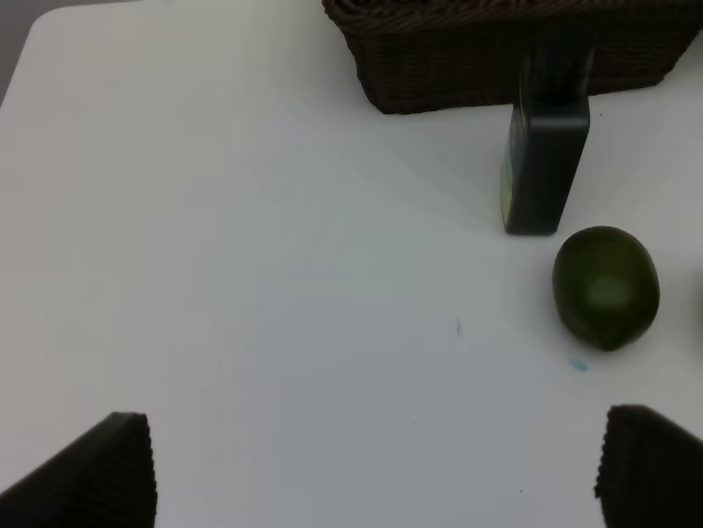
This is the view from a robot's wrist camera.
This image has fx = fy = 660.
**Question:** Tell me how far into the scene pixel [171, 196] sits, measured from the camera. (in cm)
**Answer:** 47.8cm, roughly.

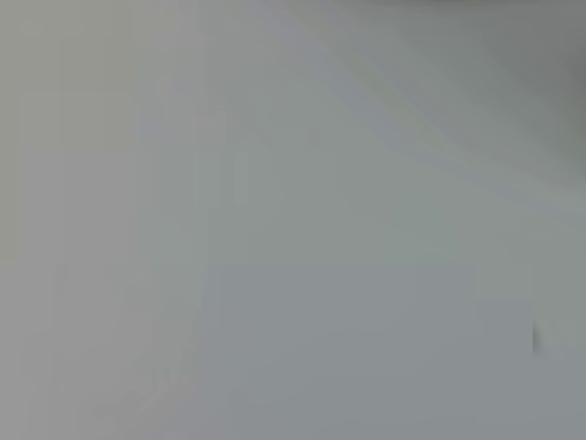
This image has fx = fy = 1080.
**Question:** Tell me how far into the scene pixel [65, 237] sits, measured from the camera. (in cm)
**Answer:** 45.1cm, roughly.

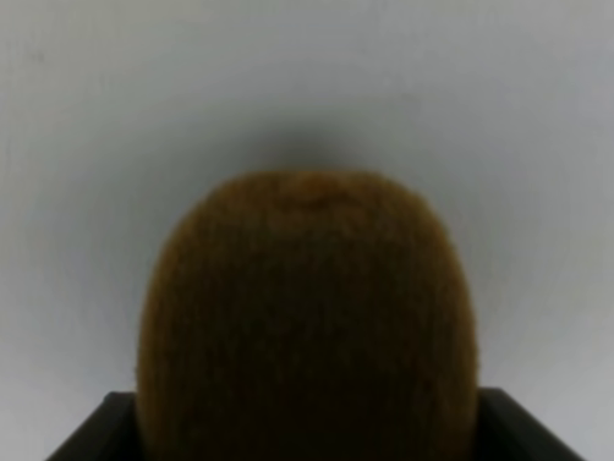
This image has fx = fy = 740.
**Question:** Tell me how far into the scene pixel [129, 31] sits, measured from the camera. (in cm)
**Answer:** 11.5cm, roughly.

